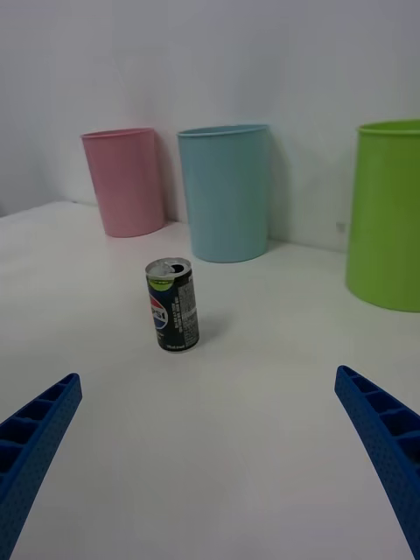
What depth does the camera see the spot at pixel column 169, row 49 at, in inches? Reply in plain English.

The estimated depth of the spot at pixel column 169, row 49 from the camera is 27 in.

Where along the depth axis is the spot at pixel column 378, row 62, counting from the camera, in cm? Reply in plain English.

The z-distance from the camera to the spot at pixel column 378, row 62 is 48 cm.

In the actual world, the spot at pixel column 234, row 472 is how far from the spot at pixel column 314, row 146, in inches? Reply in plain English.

As the crow flies, the spot at pixel column 234, row 472 to the spot at pixel column 314, row 146 is 21 in.

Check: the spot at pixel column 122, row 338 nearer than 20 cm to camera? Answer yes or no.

No

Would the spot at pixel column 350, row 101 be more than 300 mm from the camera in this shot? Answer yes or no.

Yes

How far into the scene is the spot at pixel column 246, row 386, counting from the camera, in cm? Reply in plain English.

The spot at pixel column 246, row 386 sits 36 cm from the camera.

